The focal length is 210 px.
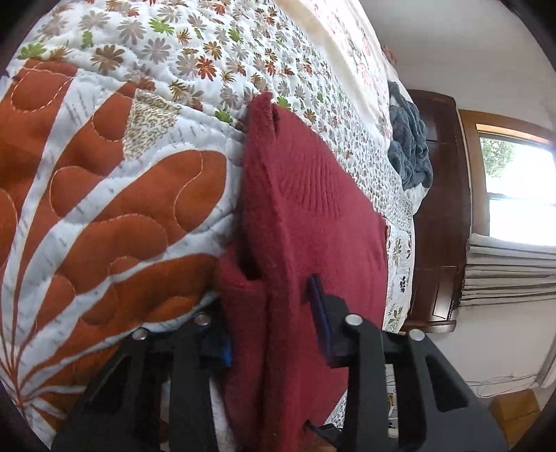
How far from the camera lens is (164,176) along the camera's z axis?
0.064 metres

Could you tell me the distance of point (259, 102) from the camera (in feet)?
0.325

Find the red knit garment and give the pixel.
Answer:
[312, 216]

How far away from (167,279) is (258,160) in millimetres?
64

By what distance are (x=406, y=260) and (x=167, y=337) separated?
3.484 feet

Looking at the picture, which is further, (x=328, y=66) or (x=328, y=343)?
(x=328, y=66)

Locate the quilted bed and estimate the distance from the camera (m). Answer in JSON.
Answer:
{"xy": [104, 194], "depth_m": 0.045}

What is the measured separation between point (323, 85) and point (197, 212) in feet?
0.612

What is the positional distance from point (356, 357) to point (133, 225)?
8.3 cm

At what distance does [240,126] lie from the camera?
9.6 cm

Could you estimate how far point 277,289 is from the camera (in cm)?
8.3

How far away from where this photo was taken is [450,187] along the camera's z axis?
1.084 m

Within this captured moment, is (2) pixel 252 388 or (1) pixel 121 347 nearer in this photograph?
(1) pixel 121 347

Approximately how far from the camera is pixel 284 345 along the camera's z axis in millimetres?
79

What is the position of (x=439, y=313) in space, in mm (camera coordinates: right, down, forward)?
(1111, 587, 1089)

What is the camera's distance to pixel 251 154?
9.4 cm

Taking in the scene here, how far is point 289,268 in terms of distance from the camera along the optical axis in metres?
0.085

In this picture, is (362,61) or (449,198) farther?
(449,198)

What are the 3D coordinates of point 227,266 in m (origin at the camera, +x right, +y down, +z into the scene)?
(-0.020, 0.015, 0.081)
